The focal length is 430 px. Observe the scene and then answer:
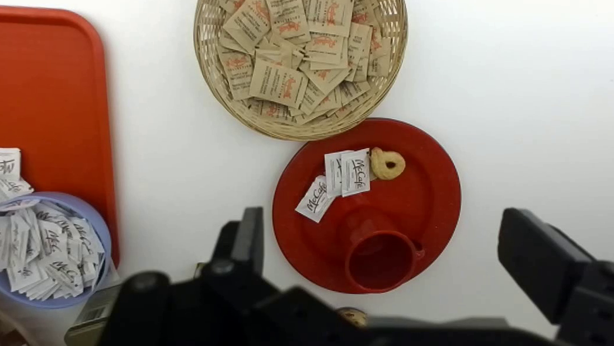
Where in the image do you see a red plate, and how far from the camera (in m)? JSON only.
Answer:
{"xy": [433, 200], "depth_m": 0.623}

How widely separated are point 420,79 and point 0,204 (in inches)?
20.50

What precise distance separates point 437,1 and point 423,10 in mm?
19

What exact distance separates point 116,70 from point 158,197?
175mm

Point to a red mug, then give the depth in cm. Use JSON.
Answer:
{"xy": [380, 262], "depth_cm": 61.7}

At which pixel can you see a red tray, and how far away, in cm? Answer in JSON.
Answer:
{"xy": [41, 84], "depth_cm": 52.4}

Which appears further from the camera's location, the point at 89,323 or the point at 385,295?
the point at 385,295

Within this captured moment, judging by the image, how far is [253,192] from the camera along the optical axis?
1.957ft

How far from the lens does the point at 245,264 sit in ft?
0.40

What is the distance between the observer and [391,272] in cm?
60.1

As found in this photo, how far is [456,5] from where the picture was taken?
0.54m

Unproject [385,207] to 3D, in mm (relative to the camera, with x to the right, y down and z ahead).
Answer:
(114, 50, 626)

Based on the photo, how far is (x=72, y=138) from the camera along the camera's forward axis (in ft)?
1.80

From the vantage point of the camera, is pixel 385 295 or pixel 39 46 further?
pixel 385 295

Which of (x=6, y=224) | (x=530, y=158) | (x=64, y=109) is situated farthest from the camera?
(x=530, y=158)

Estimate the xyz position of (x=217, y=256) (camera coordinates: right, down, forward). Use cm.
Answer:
(-2.7, 2.5, 12.7)

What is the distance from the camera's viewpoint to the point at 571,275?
12.3 cm

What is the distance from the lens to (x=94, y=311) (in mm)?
524

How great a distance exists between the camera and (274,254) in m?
0.63

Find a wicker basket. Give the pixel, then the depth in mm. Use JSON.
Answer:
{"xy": [204, 43], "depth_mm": 480}

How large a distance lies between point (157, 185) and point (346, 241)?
0.27 metres
